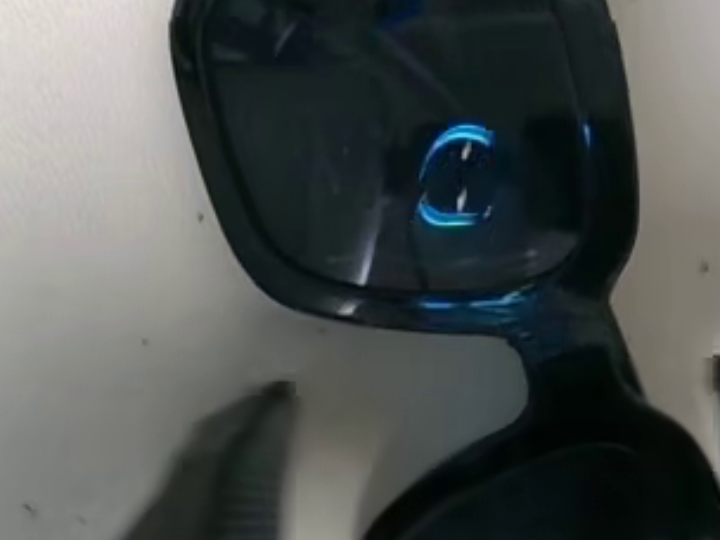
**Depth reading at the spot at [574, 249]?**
12.3 cm

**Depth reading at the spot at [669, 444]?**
12.4 cm

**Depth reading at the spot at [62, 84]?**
12.6 cm

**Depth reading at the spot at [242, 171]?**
12.6 cm

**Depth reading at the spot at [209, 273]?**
12.8 cm

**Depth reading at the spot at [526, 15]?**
12.0 cm

